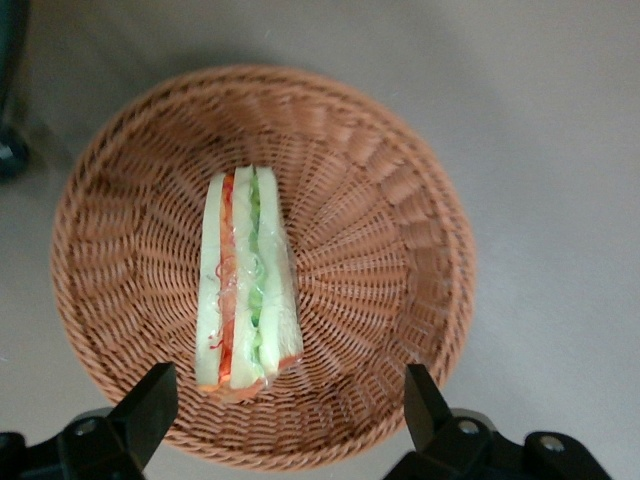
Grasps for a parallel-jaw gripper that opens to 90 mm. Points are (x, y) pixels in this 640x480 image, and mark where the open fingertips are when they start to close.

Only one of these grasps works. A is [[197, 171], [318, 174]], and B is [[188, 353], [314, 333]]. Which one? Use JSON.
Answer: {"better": "B", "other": "slips"}

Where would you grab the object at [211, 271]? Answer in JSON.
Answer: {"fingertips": [[174, 330], [322, 326]]}

